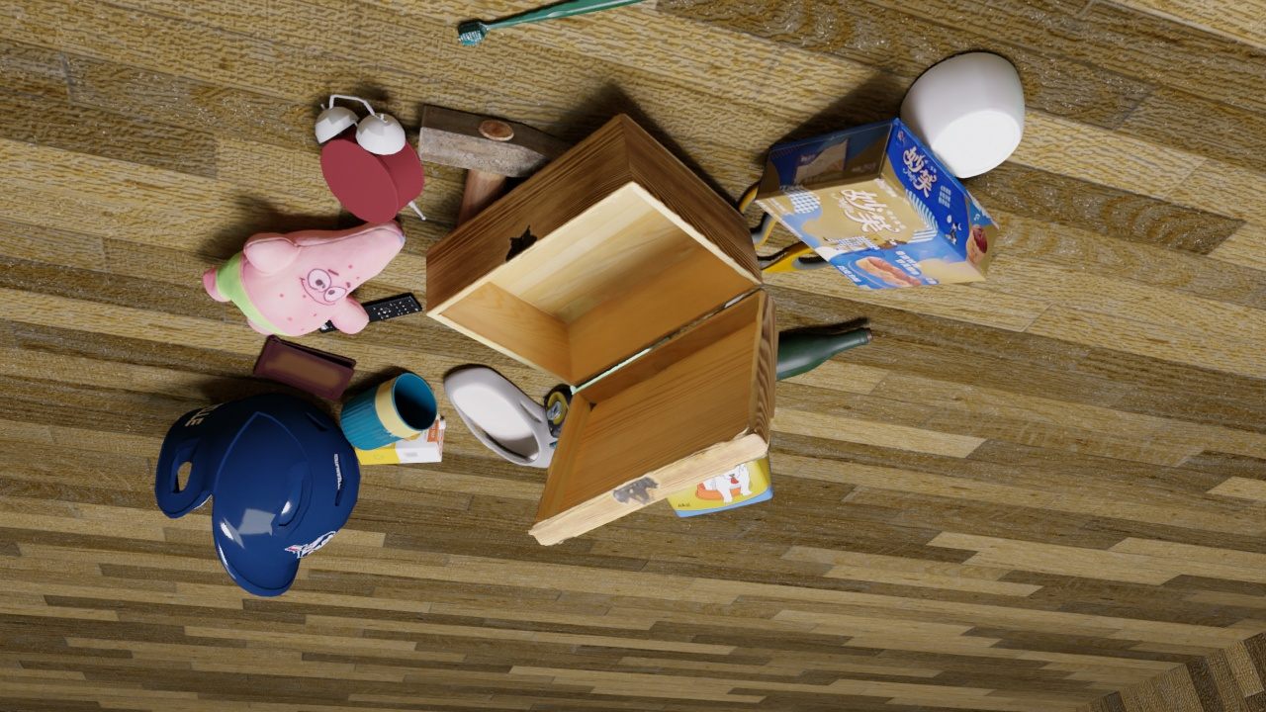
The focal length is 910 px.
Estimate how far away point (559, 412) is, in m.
1.25
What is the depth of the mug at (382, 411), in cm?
125.3
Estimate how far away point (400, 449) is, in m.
1.30
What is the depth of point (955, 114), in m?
0.84
